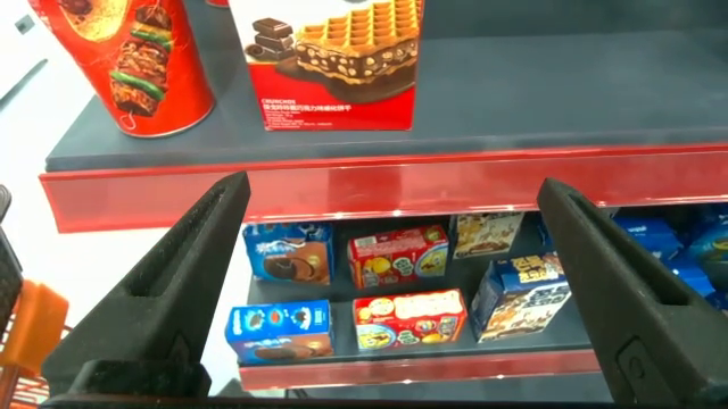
(1) nearer the camera? the surface at (269, 339) or the red-edged shelf at (569, 102)
A: the surface at (269, 339)
B: the red-edged shelf at (569, 102)
Solution: B
(2) Please report the distance between the lens and the surface at (676, 141).
A: 22.5 cm
B: 13.5 cm
Solution: A
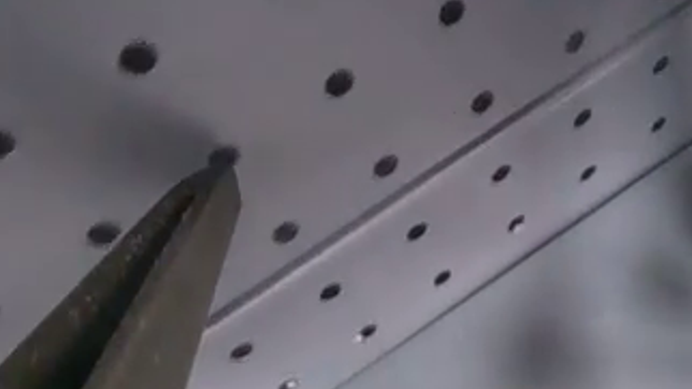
(3) nearer the camera? the pegboard back panel at (413, 11) or the surface at (372, 205)
A: the pegboard back panel at (413, 11)
B: the surface at (372, 205)
Solution: A
(4) Please report the distance between the lens and the surface at (641, 95).
A: 11.3 cm
B: 25.4 cm
C: 38.1 cm
D: 17.0 cm
Solution: D
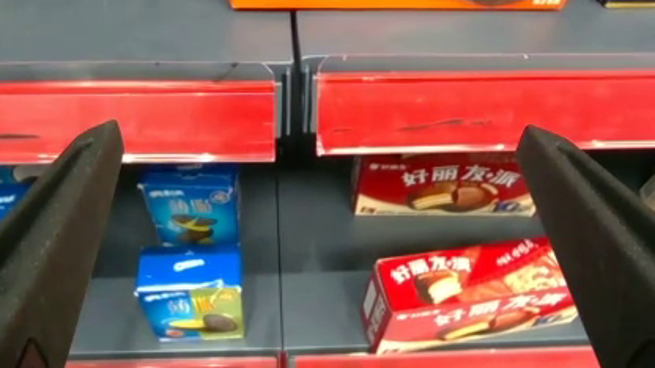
(5) nearer the camera? the surface at (281, 191) or the red price rail at (38, 121)
A: the surface at (281, 191)
B: the red price rail at (38, 121)
Solution: B
(6) Please report the distance between the lens and the surface at (328, 136).
A: 13.1 cm
B: 24.8 cm
C: 47.1 cm
Solution: B
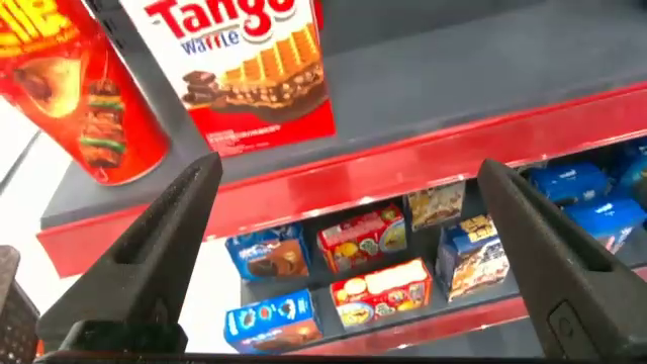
(7) nearer the camera? the surface at (313, 62) or the surface at (160, 138)
A: the surface at (160, 138)
B: the surface at (313, 62)
Solution: B
(8) Please report the distance between the lens and the red can at (87, 91).
A: 9.6 cm
B: 85.9 cm
C: 41.4 cm
D: 20.0 cm
Solution: D
